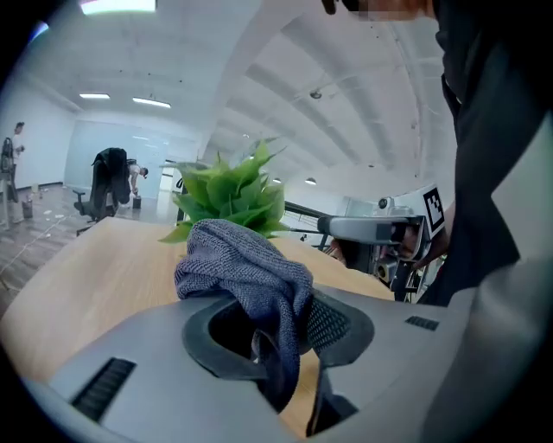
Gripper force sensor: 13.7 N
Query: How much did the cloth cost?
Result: Can't tell from the photo.
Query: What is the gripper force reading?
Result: 13.7 N
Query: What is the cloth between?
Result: The cloth is between the gripper's jaws.
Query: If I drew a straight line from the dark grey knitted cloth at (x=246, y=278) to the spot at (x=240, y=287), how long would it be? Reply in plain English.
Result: Estimated: 0.9 centimeters.
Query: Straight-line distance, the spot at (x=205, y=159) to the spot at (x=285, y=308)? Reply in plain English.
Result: I get 657.7 centimeters.
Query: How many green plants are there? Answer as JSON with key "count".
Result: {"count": 1}
